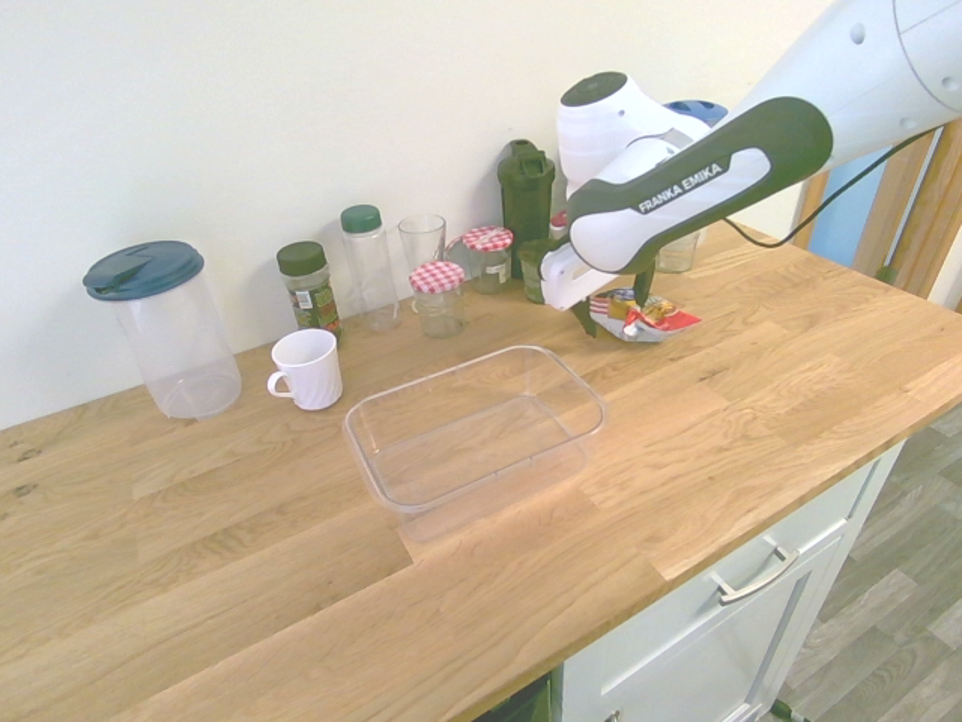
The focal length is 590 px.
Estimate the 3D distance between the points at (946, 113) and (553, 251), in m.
0.388
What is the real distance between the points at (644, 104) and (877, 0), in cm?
23.6
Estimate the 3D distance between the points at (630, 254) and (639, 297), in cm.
32.1
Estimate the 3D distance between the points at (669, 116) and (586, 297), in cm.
25.5
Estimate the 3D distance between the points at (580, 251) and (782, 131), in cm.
21.1
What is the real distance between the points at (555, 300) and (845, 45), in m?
0.407
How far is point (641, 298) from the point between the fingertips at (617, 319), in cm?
4.4
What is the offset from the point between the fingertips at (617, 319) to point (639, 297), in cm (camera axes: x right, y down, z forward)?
3.0, -3.1, -0.8
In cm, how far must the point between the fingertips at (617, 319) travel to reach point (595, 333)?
4.8
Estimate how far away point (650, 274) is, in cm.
80.3
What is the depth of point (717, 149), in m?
0.420
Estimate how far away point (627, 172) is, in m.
0.535
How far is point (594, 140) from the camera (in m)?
0.587
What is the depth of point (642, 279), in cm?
80.3
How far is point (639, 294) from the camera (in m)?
0.835
